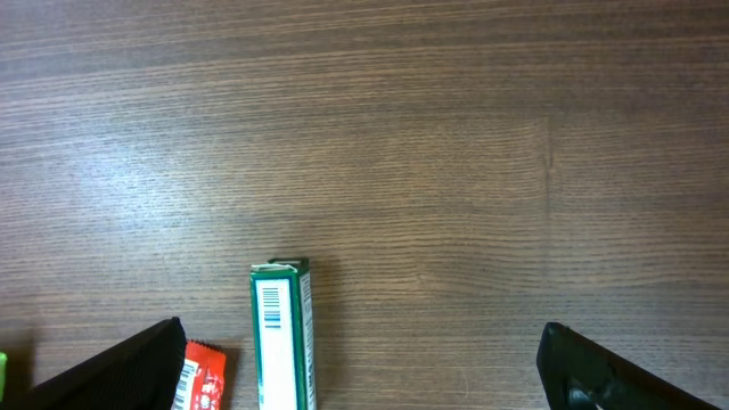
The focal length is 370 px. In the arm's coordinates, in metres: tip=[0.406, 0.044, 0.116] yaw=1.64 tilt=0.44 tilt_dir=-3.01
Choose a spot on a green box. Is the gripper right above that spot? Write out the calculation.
Green box: pixel (279, 278)
Going straight down, the gripper lands at: (367, 265)
Gap right in the picture ~ -0.044 m
Gap up in the picture ~ -0.002 m
Picture right, in the arm's axes = (cos(yaw), sin(yaw)) = (cos(1.64), sin(1.64)) = (-0.069, 0.998)
Picture up, in the arm's axes = (-sin(yaw), cos(yaw)) = (-0.998, -0.069)
Move = gap right * picture right + gap up * picture up = -0.044 * (-0.069, 0.998) + (-0.002) * (-0.998, -0.069) = (0.005, -0.044) m
Goal = tip + move = (0.406, 0.044) + (0.005, -0.044) = (0.411, 0.000) m
Length of the move = sqrt(0.005**2 + (-0.044)**2) = 0.044 m
Lined up (within 0.02 m)? 0.044 >= 0.02, so no
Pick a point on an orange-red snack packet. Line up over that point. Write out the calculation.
Orange-red snack packet: pixel (206, 380)
Going straight down, the gripper lands at: (367, 265)
Gap right in the picture ~ -0.094 m
Gap up in the picture ~ -0.068 m
Picture right, in the arm's axes = (cos(yaw), sin(yaw)) = (cos(1.64), sin(1.64)) = (-0.069, 0.998)
Picture up, in the arm's axes = (-sin(yaw), cos(yaw)) = (-0.998, -0.069)
Move = gap right * picture right + gap up * picture up = -0.094 * (-0.069, 0.998) + (-0.068) * (-0.998, -0.069) = (0.074, -0.089) m
Goal = tip + move = (0.406, 0.044) + (0.074, -0.089) = (0.480, -0.045) m
Length of the move = sqrt(0.074**2 + (-0.089)**2) = 0.116 m
Lined up before the move (within 0.02 m)? 0.116 >= 0.02, so no
